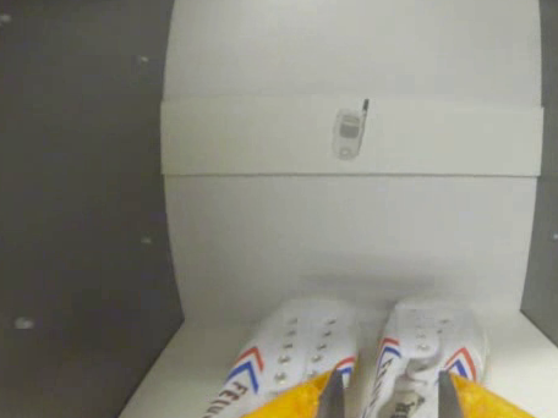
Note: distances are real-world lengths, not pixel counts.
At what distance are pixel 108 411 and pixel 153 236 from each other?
171 millimetres

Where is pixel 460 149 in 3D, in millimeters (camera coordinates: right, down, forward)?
(153, -60, 316)

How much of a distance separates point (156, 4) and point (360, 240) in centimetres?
30.2

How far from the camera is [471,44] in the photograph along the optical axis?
11.73 inches

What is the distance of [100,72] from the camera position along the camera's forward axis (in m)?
0.239

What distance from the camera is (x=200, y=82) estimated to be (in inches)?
13.39

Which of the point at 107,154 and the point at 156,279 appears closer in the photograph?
the point at 107,154

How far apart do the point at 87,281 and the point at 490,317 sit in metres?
0.342

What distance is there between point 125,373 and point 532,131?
404 millimetres

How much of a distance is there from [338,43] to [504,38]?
15.2cm

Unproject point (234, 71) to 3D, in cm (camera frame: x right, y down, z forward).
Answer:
(-4.6, -13.6, 33.4)

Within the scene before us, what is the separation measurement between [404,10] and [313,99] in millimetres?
124

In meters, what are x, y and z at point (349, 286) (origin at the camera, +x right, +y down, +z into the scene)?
(0.062, 0.081, 0.356)

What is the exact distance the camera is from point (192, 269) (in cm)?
37.5

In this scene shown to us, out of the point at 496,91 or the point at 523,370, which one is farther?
the point at 496,91

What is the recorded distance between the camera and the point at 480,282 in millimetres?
338

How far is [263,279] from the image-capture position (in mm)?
366

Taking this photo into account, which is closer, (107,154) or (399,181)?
(107,154)

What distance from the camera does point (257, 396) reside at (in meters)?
0.214

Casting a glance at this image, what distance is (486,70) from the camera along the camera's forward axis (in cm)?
30.0

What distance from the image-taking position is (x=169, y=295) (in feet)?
1.176
